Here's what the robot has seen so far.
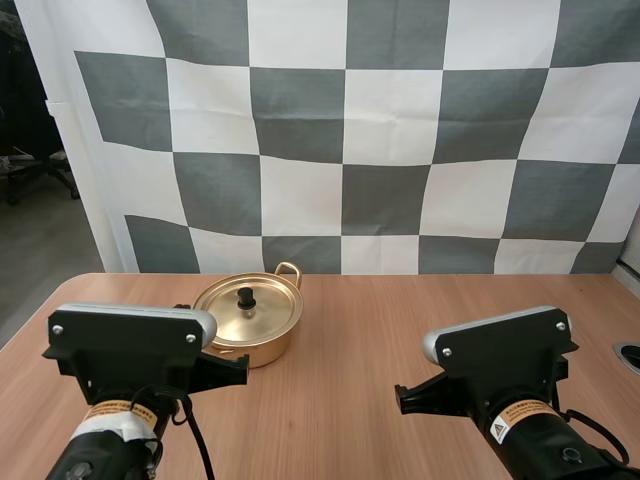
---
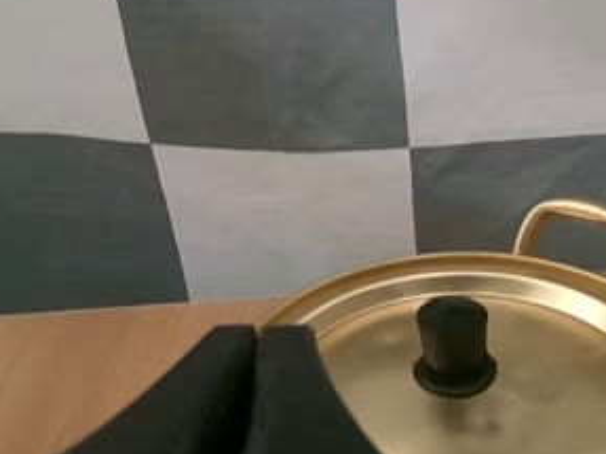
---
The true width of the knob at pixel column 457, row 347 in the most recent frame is 21 millimetres.
